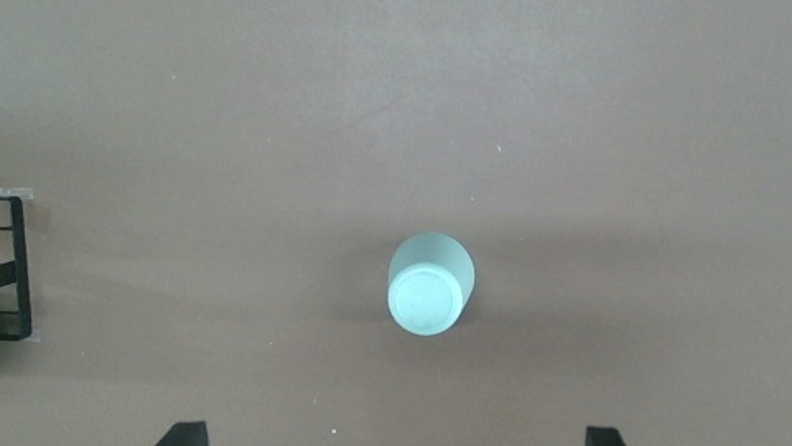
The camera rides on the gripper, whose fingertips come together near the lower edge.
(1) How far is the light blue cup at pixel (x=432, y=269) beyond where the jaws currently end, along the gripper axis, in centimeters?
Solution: around 31.4cm
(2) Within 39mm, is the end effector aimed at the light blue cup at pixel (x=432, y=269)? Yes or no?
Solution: yes
